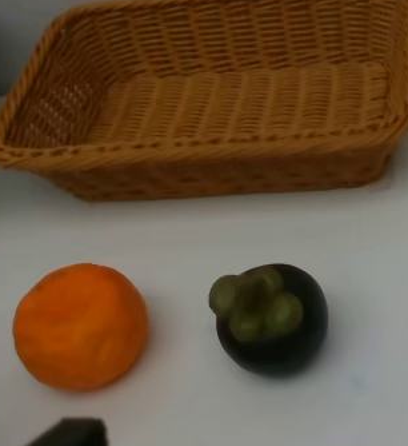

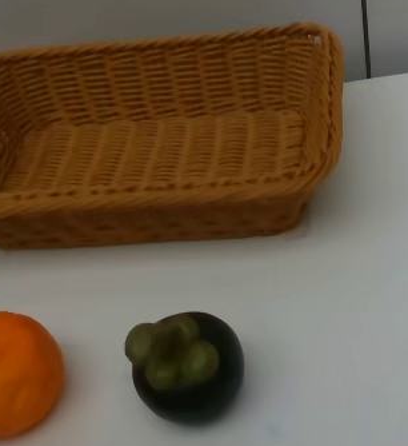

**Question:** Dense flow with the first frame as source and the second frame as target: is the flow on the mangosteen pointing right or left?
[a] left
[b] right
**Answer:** a

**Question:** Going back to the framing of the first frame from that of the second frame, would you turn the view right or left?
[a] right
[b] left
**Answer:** b

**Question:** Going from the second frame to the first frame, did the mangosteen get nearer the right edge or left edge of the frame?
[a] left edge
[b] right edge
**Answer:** b

